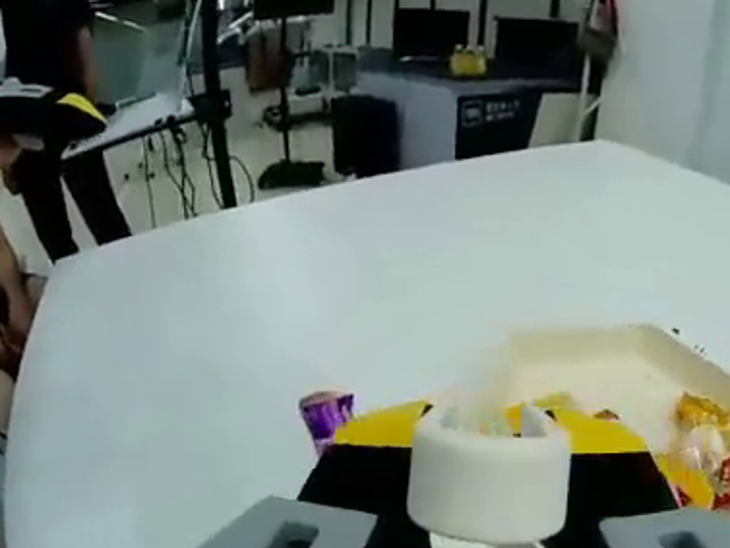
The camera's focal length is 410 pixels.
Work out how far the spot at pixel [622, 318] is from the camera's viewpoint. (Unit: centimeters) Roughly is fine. 33 cm
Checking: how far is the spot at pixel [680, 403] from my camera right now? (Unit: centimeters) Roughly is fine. 22 cm
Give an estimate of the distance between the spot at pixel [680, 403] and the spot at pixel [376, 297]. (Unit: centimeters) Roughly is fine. 28 cm
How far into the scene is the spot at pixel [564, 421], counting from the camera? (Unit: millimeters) 89 mm
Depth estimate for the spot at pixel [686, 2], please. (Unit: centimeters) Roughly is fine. 131 cm
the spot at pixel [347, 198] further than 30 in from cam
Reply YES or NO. NO
